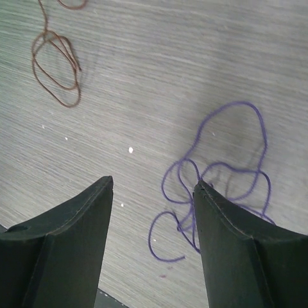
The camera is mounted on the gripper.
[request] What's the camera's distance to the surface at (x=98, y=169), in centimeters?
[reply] 26.7 centimeters.
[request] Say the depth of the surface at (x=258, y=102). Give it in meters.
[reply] 0.189 meters.
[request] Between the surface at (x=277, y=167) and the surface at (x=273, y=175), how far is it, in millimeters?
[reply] 7 millimeters.
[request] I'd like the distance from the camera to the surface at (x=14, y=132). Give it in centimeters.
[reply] 30.7 centimeters.
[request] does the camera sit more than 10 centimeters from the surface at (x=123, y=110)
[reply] Yep.
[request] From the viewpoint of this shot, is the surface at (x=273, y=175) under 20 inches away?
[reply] Yep.
